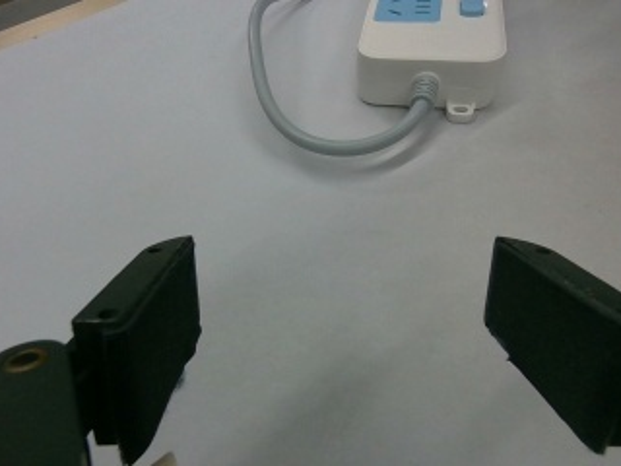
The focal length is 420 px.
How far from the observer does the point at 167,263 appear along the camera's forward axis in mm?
83

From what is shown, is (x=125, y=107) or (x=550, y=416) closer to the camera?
(x=550, y=416)

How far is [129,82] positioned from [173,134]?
0.070 metres

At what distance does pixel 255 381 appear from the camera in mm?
142

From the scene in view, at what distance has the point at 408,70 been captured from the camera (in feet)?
0.664

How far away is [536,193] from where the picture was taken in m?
0.178

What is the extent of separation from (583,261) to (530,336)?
0.096m

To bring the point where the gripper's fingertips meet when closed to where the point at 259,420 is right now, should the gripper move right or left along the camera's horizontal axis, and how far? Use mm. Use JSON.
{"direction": "left", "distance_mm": 26}

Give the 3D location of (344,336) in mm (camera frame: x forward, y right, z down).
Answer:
(148, 12, 37)

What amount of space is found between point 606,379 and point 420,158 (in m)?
0.145

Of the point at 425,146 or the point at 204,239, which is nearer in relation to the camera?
the point at 204,239

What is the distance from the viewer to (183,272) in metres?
0.089

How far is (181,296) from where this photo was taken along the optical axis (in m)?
0.087

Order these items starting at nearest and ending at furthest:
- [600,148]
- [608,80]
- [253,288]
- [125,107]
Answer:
[253,288] < [600,148] < [608,80] < [125,107]

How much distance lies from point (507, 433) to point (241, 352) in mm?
88

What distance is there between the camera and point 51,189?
21.2 centimetres

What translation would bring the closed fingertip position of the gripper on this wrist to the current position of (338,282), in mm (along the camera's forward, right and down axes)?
(48, 2, 11)

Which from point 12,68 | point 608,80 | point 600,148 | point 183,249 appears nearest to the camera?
point 183,249

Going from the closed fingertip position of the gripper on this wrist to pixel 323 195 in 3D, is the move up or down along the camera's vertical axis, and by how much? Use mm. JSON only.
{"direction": "up", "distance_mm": 25}

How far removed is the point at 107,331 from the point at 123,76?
0.833 ft

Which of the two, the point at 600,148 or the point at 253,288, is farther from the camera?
the point at 600,148

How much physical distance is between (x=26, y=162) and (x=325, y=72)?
174 mm

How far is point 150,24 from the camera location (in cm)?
31.3

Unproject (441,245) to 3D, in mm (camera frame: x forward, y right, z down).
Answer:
(167, 52, 5)

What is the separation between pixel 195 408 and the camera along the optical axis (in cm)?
13.8

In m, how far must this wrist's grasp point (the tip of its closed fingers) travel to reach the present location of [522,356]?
0.048

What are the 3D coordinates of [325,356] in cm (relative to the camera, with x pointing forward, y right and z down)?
(14.5, 0.5, 4.2)
